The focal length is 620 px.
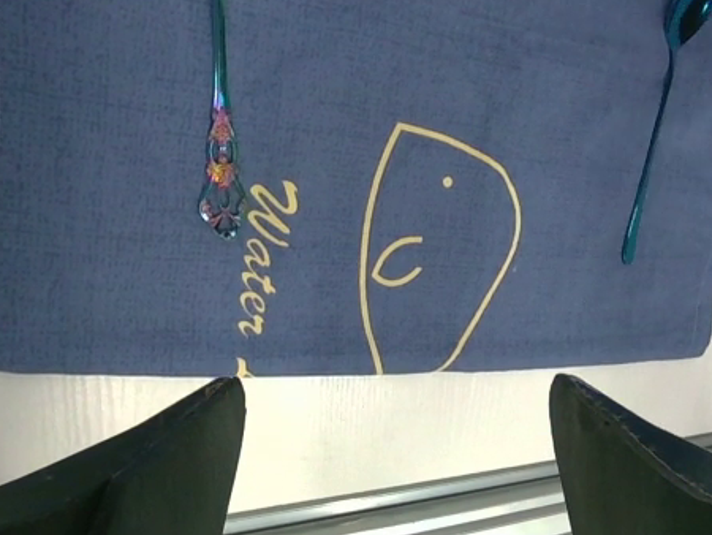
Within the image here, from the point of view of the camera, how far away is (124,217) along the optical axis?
0.31 meters

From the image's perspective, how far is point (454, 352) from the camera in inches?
15.75

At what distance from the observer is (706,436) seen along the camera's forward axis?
542 mm

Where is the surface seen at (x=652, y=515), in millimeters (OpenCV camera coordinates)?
(43, 36, 84)

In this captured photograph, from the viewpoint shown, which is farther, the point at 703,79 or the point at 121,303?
the point at 703,79

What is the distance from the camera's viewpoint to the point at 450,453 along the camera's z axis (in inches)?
16.59

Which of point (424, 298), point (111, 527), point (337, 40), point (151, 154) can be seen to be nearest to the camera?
point (111, 527)

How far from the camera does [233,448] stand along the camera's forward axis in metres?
0.14

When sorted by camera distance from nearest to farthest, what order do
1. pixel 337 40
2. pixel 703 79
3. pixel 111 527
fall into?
pixel 111 527 < pixel 337 40 < pixel 703 79

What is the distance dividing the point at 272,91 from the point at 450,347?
0.19m

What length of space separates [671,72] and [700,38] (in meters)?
0.04

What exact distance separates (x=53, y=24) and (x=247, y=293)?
15.2cm

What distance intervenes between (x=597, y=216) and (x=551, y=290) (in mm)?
63

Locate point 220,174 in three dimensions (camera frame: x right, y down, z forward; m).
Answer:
(-0.069, -0.047, 0.325)

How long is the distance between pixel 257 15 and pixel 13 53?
0.363ft

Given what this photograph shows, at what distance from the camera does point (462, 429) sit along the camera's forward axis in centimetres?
42.2

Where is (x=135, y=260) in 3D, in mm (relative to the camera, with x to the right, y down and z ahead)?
(-109, -3, 314)

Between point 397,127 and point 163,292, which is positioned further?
point 397,127

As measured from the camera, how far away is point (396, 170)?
1.190 ft

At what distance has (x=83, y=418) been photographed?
32.0cm

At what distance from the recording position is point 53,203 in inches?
11.62

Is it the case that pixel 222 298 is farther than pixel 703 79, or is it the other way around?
pixel 703 79

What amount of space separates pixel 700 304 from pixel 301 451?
0.35m
